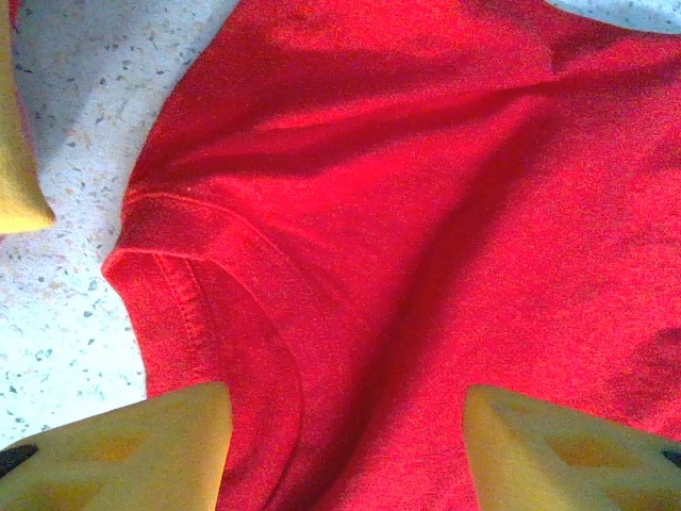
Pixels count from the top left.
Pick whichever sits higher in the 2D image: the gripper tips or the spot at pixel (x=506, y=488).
The gripper tips.
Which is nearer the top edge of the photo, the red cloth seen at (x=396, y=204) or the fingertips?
The red cloth seen at (x=396, y=204).
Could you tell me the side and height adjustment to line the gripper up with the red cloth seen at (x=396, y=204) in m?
0.021 m to the right and 0.009 m up.
